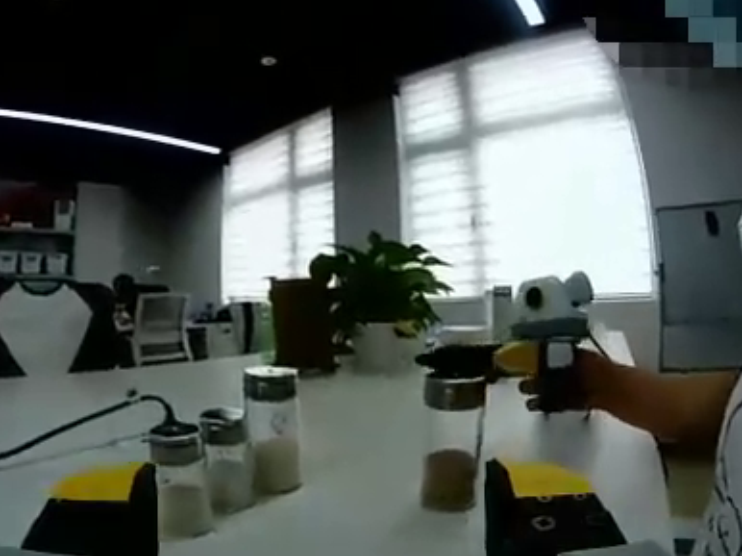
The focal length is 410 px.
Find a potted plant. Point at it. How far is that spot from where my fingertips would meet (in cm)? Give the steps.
Where the fingertips would meet: pixel (317, 444), depth ~ 12.4 cm
Potted plant: pixel (381, 283), depth ~ 106.0 cm
Ahead = object depth - fingertip depth = 106.0 - 12.4 = 93.6 cm
Right of the fingertips ~ 15.1 cm
Down from the fingertips ~ -6.2 cm
Straight-line distance = sqrt(ahead**2 + right**2 + down**2) = sqrt(93.6**2 + 15.1**2 + (-6.2)**2) = 95.0 cm
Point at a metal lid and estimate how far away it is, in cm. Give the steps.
Position in the image: (266, 383)
Edge pixels: (245, 383), (296, 383)
Span in pixels = 296 - 245 = 51 px
Physical span ~ 4.9 cm
Distance from the camera = focal length * physical span / span in pixels = 410 * 4.9 / 51 = 39.4 cm
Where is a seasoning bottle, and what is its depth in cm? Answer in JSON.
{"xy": [454, 403], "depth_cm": 31.4}
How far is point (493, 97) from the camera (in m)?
2.42
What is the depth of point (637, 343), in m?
1.75
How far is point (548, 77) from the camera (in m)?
2.13
